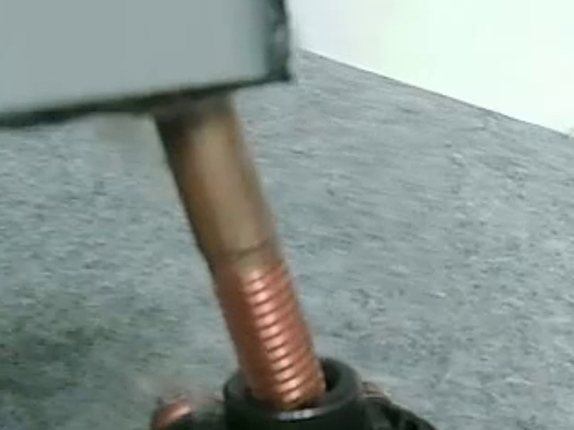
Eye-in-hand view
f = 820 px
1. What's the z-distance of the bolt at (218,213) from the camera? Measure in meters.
0.108 m
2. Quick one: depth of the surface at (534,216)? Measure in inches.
15.1 in
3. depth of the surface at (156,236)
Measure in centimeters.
33.4 cm
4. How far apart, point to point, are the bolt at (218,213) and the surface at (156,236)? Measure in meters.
0.230 m
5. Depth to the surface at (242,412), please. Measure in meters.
0.109 m
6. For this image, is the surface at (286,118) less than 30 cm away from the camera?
no
